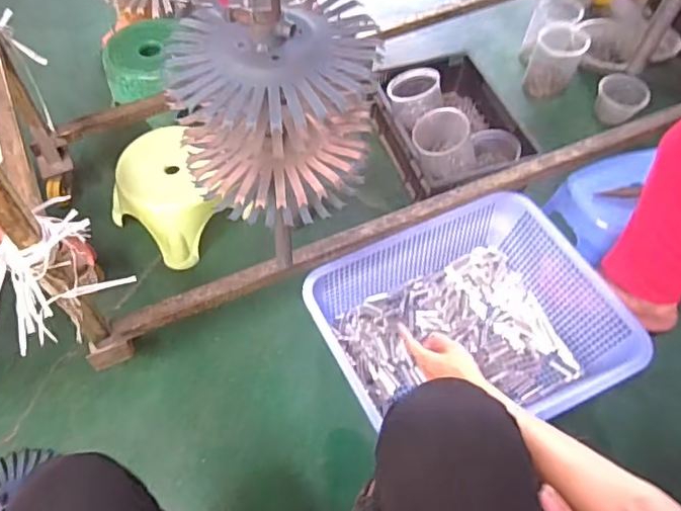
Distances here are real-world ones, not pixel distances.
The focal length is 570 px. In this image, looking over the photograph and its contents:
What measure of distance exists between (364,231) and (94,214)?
0.599 meters

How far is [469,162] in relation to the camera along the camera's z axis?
1.211 metres

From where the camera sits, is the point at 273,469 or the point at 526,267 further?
the point at 526,267

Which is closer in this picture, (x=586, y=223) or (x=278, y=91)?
(x=278, y=91)

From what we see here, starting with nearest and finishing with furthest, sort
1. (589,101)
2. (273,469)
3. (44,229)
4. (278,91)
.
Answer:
(278,91), (44,229), (273,469), (589,101)

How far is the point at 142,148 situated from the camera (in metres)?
1.066

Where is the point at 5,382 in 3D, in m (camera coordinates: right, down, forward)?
(-0.613, 0.233, 0.970)

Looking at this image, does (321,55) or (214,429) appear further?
(214,429)

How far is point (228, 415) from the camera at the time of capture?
1.002 meters

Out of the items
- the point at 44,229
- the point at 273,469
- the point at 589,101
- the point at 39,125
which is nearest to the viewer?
the point at 44,229

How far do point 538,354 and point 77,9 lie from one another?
151.6 cm

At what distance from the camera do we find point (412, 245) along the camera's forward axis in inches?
43.32

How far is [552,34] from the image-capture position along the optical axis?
148.4 cm

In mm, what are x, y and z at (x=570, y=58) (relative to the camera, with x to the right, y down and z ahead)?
(526, -461, 1413)

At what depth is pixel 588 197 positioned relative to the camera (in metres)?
1.118

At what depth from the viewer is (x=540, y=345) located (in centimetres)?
109.1

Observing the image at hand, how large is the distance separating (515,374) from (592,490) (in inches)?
17.44

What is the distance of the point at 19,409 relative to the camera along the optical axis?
0.959m

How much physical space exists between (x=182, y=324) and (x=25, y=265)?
0.450 meters

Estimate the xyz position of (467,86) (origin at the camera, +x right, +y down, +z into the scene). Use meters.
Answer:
(0.288, -0.394, 1.379)

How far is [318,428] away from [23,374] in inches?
21.41

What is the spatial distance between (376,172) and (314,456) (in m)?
0.666

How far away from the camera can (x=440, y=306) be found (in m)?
1.121
